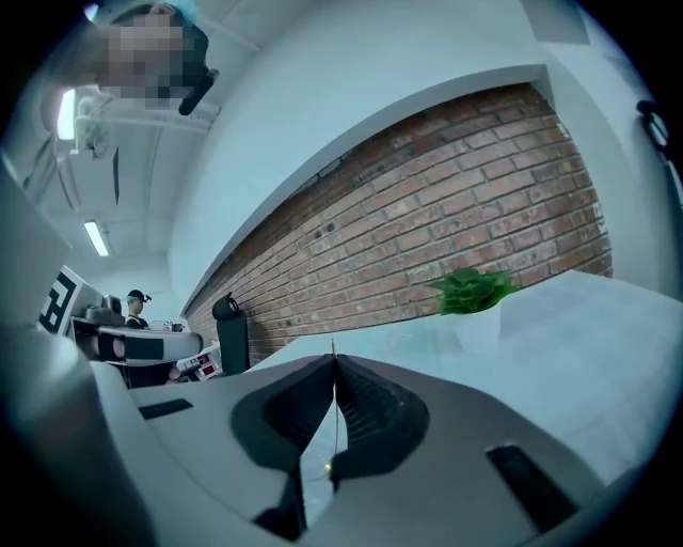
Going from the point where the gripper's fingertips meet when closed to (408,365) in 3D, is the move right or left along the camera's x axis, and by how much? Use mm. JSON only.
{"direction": "right", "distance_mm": 159}

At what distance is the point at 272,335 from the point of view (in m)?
0.969

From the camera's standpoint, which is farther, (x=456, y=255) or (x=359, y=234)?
(x=359, y=234)

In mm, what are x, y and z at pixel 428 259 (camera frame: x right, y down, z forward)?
(292, -49, 488)

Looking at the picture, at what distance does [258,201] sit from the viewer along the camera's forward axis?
66.2 centimetres

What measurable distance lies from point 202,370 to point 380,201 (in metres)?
1.986

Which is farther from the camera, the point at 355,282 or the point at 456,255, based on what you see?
the point at 355,282

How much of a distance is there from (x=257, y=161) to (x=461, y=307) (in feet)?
3.121

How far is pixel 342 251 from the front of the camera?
2.108 feet

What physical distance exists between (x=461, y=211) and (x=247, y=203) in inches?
36.03

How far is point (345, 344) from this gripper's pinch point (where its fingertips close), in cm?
48.9

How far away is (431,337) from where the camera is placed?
0.378 m

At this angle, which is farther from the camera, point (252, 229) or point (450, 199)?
point (252, 229)

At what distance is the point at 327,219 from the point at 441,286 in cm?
51.4

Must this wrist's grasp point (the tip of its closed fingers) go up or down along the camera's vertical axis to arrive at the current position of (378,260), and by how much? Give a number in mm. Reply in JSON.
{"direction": "up", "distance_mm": 103}

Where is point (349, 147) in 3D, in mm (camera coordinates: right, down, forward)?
(37, -460, 499)

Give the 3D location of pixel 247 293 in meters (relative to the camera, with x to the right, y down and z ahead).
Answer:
(-0.661, 0.138, 1.058)

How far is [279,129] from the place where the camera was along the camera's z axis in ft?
1.820

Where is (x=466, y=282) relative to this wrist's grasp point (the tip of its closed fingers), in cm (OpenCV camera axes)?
(24.6, -3.7, 15.0)

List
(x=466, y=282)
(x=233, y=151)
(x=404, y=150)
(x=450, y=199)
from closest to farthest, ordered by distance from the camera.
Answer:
(x=466, y=282) < (x=450, y=199) < (x=404, y=150) < (x=233, y=151)

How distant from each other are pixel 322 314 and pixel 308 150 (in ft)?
2.239

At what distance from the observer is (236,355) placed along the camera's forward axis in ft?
2.844

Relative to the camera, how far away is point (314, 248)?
0.709 metres

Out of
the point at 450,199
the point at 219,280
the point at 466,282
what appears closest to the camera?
the point at 466,282

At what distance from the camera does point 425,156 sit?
435 millimetres

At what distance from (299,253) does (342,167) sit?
16.90 inches

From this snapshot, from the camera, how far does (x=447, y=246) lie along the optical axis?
453mm
